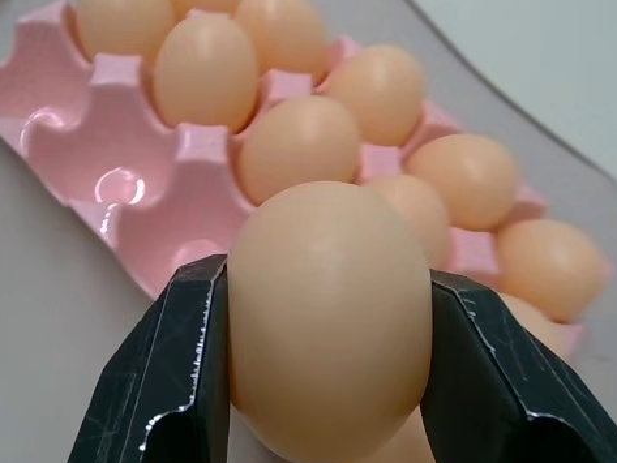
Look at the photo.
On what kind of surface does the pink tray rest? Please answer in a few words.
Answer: A plain grey surface
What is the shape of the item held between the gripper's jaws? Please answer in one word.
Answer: Oval
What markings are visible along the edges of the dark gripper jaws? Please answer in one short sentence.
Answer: The edges show whitish, uneven scuff-like marks.
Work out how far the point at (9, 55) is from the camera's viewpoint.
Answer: Roughly 19.5 cm from the viewpoint.
